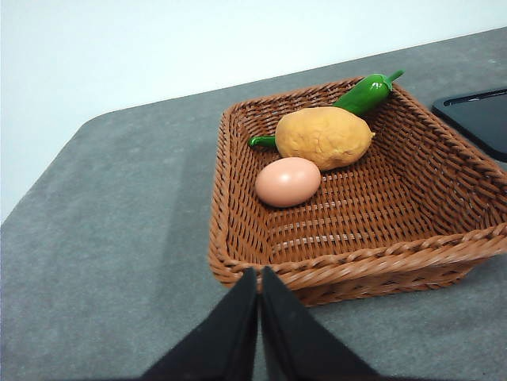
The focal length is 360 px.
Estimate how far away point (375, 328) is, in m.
0.228
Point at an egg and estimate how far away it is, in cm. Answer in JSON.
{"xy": [288, 182], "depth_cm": 30.8}
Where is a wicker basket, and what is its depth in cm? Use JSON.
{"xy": [230, 183], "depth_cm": 28.8}
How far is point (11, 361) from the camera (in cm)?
25.4
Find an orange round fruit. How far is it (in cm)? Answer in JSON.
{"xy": [323, 136], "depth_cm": 33.1}
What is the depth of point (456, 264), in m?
0.216
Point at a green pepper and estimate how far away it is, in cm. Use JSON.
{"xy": [364, 94], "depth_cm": 37.8}
